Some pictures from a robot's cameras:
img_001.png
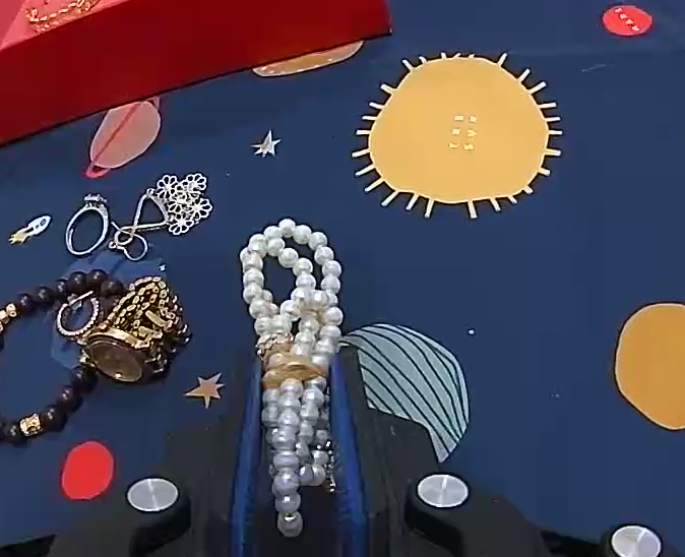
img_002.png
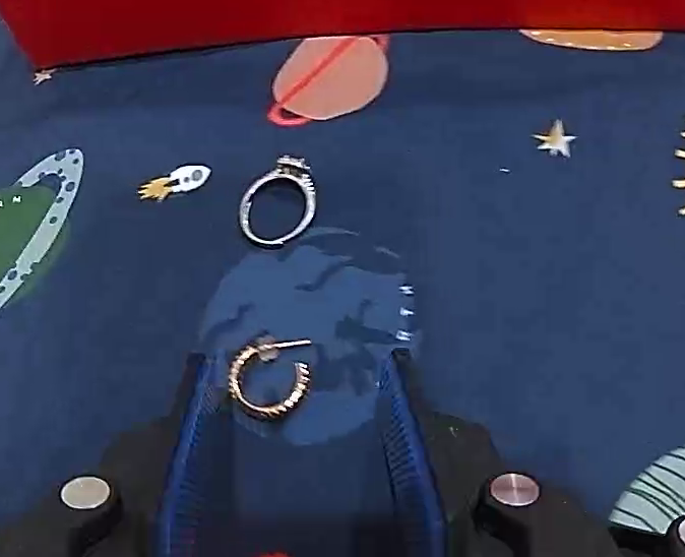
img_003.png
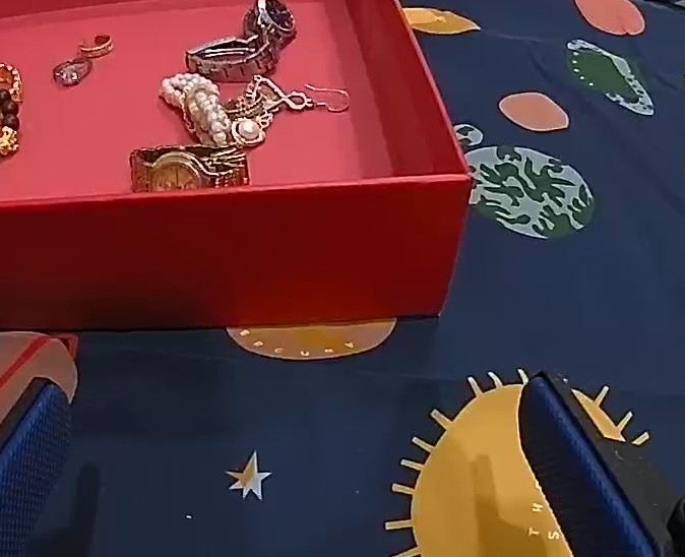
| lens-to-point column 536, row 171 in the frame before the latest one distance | 6.1 inches |
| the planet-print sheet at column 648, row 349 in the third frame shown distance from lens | 6.8 inches |
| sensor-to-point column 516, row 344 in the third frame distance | 6.8 inches |
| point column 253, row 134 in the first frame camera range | 9.1 inches |
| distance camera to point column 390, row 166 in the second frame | 6.4 inches |
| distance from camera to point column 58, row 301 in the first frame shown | 8.3 inches |
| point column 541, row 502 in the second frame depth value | 3.1 inches |
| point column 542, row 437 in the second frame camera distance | 4.8 inches |
